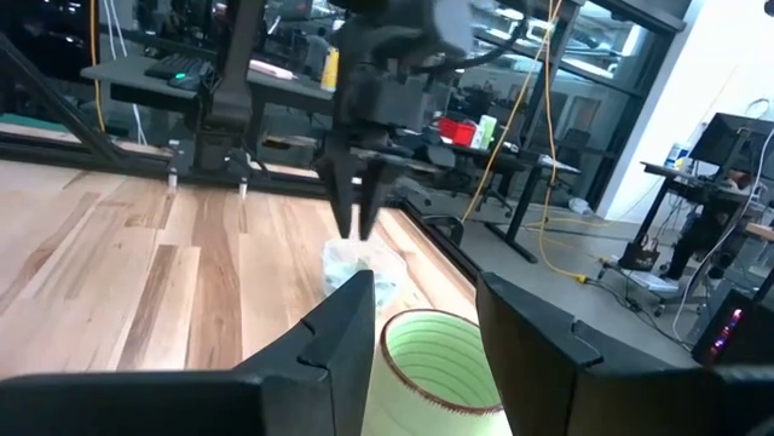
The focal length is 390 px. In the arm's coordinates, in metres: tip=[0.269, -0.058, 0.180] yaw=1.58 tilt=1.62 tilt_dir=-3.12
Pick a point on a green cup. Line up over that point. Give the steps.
Green cup: pixel (442, 353)
Spot straight below the gripper: below the picture
Gap right in the picture: about 0.047 m
Gap up in the picture: about 0.130 m
Picture right, in the arm's axes = (cos(yaw), sin(yaw)) = (cos(1.58), sin(1.58)) = (-0.009, 1.000)
Picture up, in the arm's axes = (-sin(yaw), cos(yaw)) = (-1.000, -0.009)
Move = gap right * picture right + gap up * picture up = 0.047 * (-0.009, 1.000) + 0.130 * (-1.000, -0.009) = (-0.130, 0.046) m
New position = tip + move = (0.269, -0.058) + (-0.130, 0.046) = (0.139, -0.012) m
Length of the move = sqrt((-0.130)^2 + 0.046^2) = 0.138 m
Lined up already (within 0.02 m)? 0.138 >= 0.02, so no
